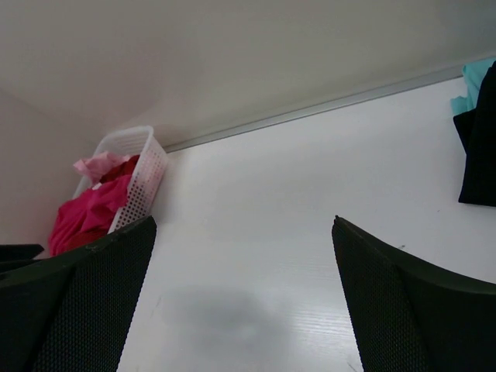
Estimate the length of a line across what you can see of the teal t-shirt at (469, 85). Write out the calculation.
Real size ≈ 8.8 cm
Edge pixels: (457, 115), (481, 59)
Size in pixels = √((481 - 457)² + (115 - 59)²) = 61 px
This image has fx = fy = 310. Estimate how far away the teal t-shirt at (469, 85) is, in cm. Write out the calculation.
Depth = focal length × real size / size in pixels = 310 × 8.8 / 61 = 44.7 cm
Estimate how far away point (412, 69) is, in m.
0.538
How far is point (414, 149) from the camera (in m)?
0.487
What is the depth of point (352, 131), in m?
0.570
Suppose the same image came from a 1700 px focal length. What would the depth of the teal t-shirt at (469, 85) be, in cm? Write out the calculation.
Depth = focal length × real size / size in pixels = 1700 × 8.8 / 61 = 245.2 cm
